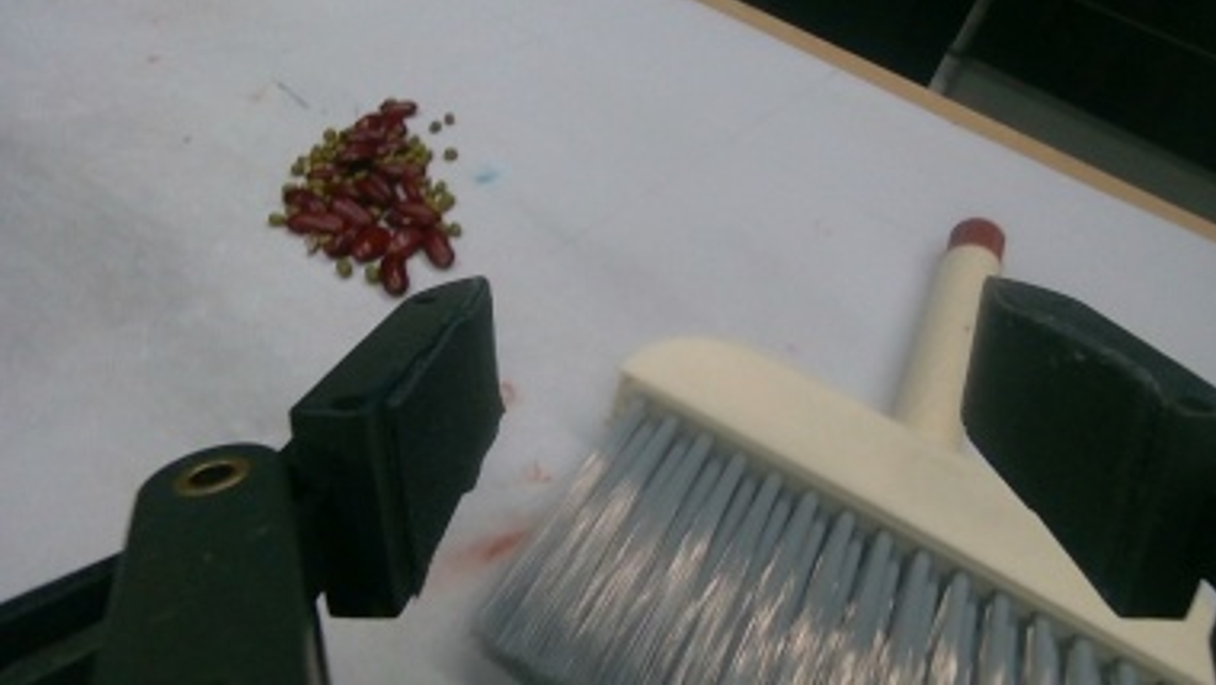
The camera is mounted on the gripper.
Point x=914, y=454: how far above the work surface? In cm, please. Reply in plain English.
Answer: It's 2.4 centimetres up.
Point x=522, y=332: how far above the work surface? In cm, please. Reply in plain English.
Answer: Its height is 0.0 centimetres.
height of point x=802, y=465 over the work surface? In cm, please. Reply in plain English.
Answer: It's 2.3 centimetres up.
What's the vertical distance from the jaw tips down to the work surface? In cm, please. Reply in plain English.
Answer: The tips are 7.8 centimetres up.
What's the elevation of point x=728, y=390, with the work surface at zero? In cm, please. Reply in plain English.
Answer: It's 2.2 centimetres up.
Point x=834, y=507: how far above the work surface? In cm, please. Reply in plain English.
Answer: Its height is 1.6 centimetres.
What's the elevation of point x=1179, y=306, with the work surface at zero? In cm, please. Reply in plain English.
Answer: Its height is 0.0 centimetres.
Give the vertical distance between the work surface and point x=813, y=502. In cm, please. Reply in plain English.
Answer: Its height is 1.7 centimetres.
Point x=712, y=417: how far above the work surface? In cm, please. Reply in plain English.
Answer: Its height is 2.1 centimetres.
